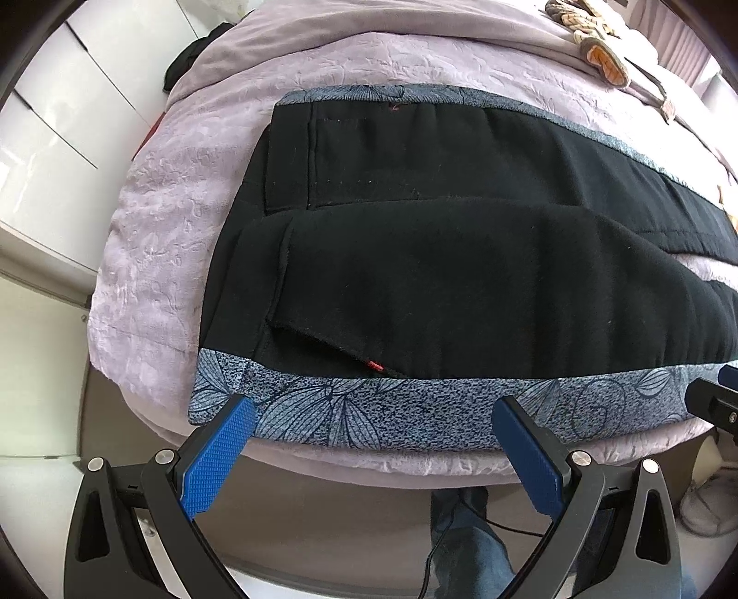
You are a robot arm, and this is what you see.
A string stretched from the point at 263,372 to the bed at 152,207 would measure 27cm.
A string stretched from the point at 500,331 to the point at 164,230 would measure 34cm.
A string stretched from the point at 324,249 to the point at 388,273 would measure 5cm.
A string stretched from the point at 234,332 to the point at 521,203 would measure 23cm.
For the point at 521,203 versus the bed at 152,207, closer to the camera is the point at 521,203.
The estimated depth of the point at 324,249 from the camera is 19cm.
